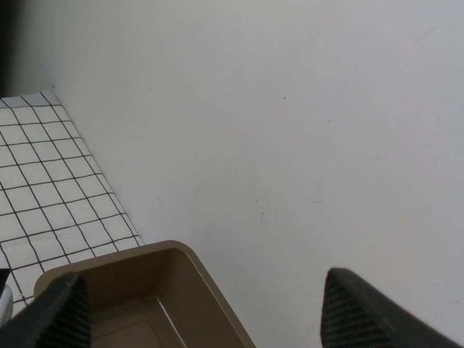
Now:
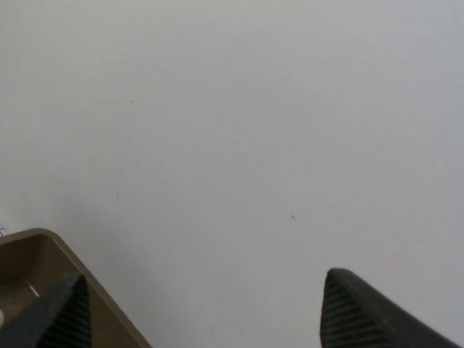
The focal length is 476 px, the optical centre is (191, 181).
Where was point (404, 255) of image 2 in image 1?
out of view
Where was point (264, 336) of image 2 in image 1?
out of view
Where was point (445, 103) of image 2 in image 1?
out of view
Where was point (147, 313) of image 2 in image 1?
out of view
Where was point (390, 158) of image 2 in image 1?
out of view
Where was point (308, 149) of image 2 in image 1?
out of view
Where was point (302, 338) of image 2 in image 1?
out of view
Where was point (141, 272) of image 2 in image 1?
out of view
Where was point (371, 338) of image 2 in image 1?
on the gripper
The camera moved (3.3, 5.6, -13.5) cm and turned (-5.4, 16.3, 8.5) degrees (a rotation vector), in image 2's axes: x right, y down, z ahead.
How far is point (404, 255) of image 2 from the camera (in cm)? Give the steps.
Same point in image 1: out of view, so can't triangulate
Depth by eye: about 42.5 cm
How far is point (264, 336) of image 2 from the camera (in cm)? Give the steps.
Same point in image 1: out of view, so can't triangulate
Depth by eye: about 52.0 cm
